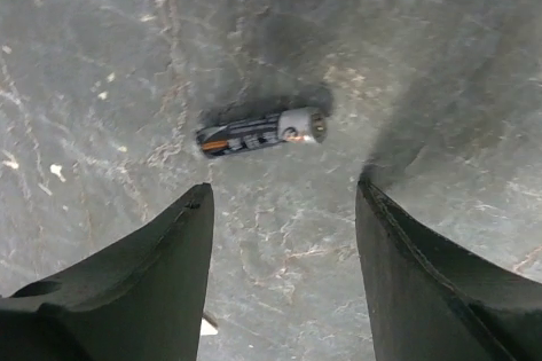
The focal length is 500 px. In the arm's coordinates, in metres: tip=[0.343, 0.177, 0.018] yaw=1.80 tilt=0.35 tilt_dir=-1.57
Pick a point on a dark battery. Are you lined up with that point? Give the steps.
Dark battery: pixel (296, 125)
Going straight down, the gripper lands at: (293, 173)
Offset right in the picture ≈ 0.003 m
Offset up in the picture ≈ 0.028 m
Picture right, in the arm's axes = (cos(yaw), sin(yaw)) = (cos(1.80), sin(1.80)) = (-0.227, 0.974)
Picture up, in the arm's axes = (-sin(yaw), cos(yaw)) = (-0.974, -0.227)
Move = offset right * picture right + offset up * picture up = 0.003 * (-0.227, 0.974) + 0.028 * (-0.974, -0.227) = (-0.028, -0.003) m
Goal = tip + move = (0.343, 0.177) + (-0.028, -0.003) = (0.315, 0.174) m
Distance to move = sqrt((-0.028)^2 + (-0.003)^2) = 0.028 m
Lined up (within 0.02 m)? 0.028 >= 0.02, so no
